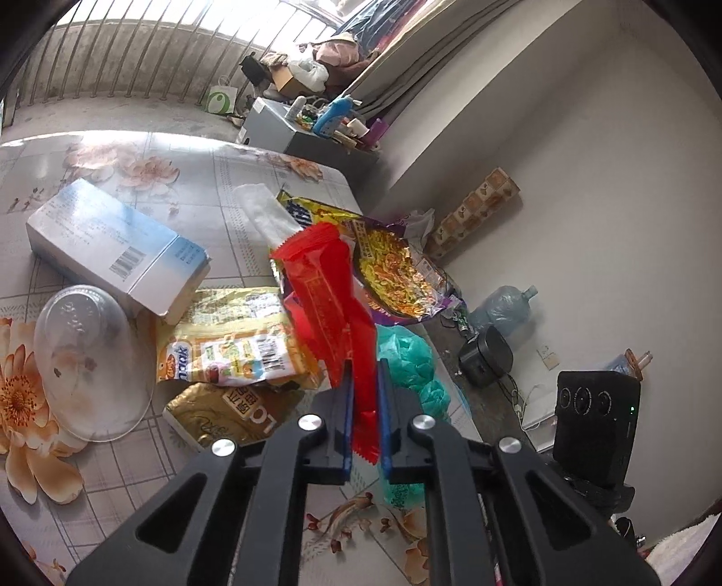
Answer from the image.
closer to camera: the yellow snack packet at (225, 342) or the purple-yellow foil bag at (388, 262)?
yellow snack packet
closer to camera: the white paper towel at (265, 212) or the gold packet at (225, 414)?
gold packet
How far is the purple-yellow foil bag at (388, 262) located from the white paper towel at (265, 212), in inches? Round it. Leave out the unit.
7
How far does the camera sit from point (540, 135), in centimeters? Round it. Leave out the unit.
125
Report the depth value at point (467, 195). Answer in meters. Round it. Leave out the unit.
1.56
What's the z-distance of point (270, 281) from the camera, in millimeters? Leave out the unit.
252
